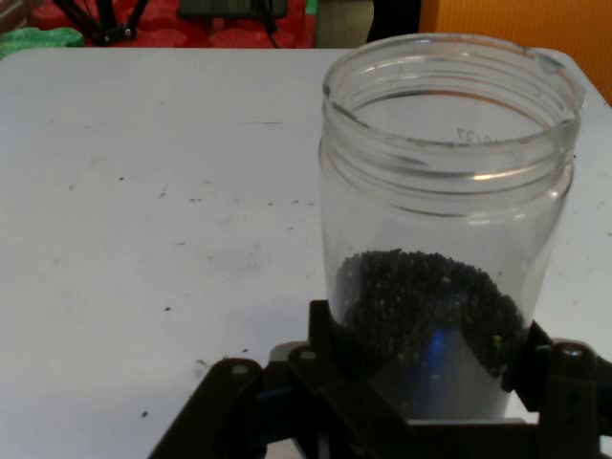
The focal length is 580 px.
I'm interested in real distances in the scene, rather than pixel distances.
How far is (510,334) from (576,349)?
0.059ft

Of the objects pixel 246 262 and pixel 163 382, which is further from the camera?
pixel 246 262

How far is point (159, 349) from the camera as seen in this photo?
31.1 cm

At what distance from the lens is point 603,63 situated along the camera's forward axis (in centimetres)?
67.6

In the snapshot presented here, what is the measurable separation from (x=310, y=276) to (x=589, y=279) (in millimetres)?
165

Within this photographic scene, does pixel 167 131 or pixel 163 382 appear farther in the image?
pixel 167 131

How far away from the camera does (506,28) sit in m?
0.664

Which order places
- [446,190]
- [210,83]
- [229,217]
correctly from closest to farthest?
[446,190], [229,217], [210,83]

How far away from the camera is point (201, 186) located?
0.433 metres

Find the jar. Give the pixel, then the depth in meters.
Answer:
(450, 220), 0.120 meters

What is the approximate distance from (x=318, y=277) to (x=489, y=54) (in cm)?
22.1

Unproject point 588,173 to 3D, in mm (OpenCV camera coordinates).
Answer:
(210, -42, 435)

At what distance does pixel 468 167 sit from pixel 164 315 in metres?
0.252

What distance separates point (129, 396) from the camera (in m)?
0.287

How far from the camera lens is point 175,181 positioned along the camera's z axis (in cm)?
43.9

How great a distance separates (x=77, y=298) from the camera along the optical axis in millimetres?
342

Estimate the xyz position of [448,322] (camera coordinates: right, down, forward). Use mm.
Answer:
(33, 22, 134)

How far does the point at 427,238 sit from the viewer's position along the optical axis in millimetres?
124
